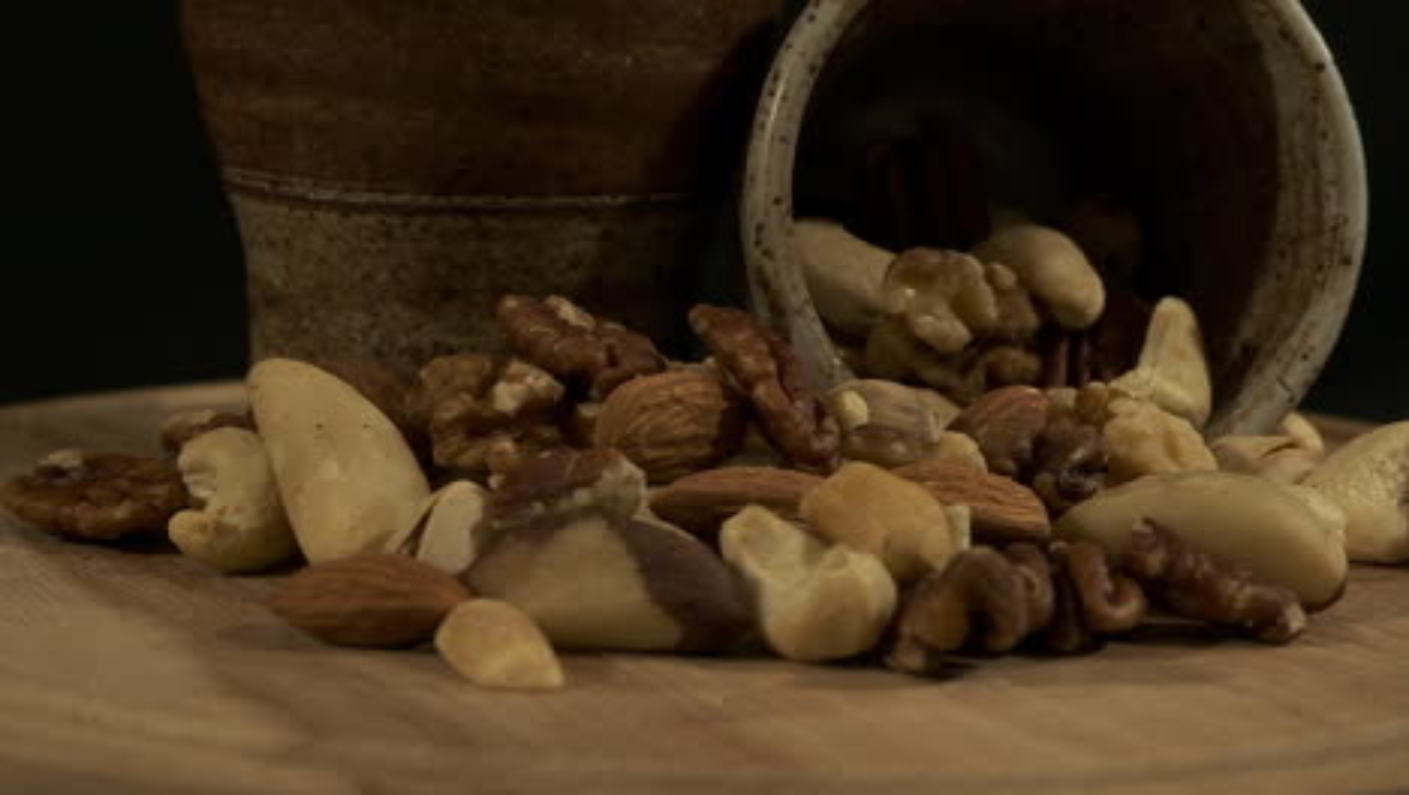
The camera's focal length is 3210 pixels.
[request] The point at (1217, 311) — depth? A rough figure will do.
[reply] 0.51 m
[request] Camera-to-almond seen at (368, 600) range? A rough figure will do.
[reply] 0.38 m
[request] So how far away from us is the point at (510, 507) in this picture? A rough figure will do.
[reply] 0.39 m
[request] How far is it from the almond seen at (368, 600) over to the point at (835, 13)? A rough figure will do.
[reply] 0.13 m
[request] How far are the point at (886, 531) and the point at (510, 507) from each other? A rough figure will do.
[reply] 0.05 m
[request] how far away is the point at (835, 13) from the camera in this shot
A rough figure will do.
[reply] 0.47 m
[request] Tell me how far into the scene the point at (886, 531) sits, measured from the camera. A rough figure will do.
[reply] 0.39 m
